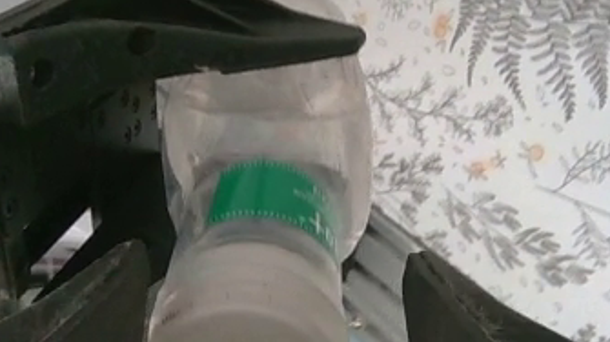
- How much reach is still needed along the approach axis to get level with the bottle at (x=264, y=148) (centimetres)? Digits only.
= 4.9
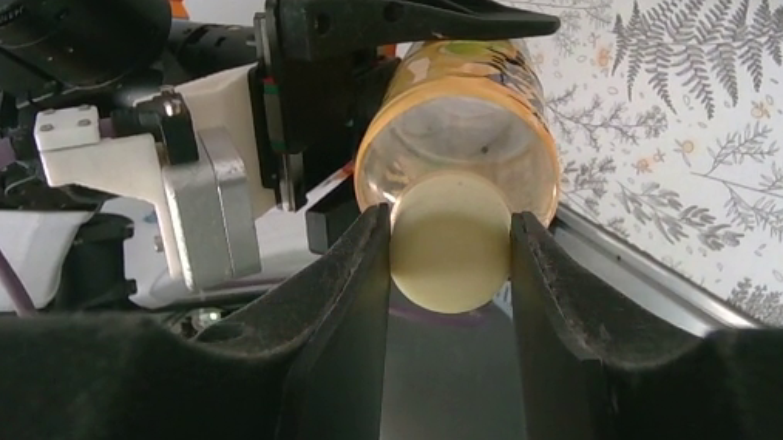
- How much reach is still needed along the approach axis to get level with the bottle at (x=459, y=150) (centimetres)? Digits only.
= 2.8
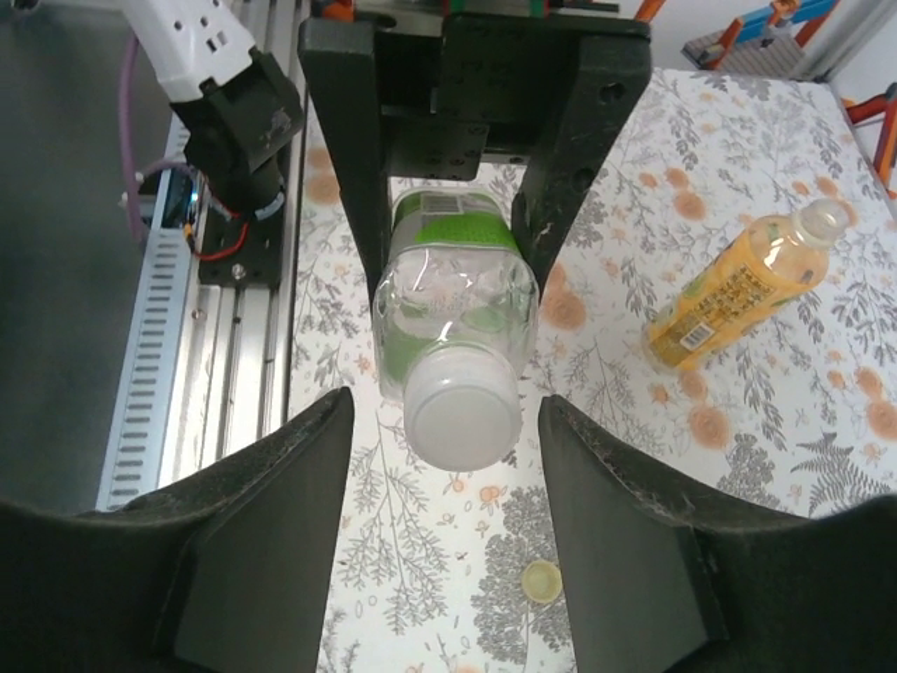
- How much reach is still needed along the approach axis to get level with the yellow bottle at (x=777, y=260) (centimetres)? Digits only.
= 19.9
